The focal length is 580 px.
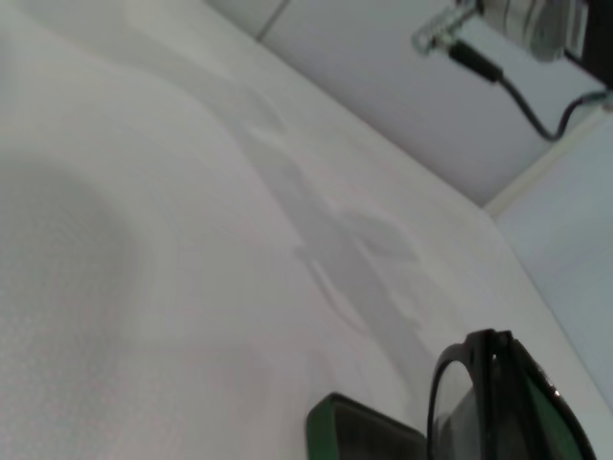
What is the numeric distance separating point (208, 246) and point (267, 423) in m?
0.095

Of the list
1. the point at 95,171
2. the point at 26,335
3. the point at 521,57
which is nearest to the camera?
the point at 26,335

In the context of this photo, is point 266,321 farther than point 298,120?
No

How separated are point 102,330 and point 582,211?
54.7cm

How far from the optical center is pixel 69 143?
277 mm

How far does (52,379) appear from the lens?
0.623 ft

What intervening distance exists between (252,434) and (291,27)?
0.425 meters

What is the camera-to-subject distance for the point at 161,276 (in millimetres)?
254

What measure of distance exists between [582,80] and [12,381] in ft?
2.047

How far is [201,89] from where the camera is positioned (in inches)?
16.13

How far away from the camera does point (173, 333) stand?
0.235 metres

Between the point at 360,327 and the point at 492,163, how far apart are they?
1.376 ft

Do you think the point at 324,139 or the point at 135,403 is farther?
the point at 324,139

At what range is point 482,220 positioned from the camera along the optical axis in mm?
677

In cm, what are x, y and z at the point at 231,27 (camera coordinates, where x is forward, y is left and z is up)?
(54.1, 7.6, 18.9)

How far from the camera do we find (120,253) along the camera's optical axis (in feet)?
0.813

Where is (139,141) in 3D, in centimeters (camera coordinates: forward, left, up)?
(31.5, 9.4, 4.9)

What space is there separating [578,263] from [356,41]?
0.317m

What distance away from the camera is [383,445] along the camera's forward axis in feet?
0.807

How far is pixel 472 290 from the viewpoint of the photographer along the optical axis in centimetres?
49.0

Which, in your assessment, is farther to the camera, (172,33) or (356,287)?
(172,33)

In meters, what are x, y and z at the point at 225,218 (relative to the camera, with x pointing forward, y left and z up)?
(0.318, 0.048, 0.007)

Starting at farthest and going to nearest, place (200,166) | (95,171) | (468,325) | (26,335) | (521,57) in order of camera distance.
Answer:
(521,57), (468,325), (200,166), (95,171), (26,335)
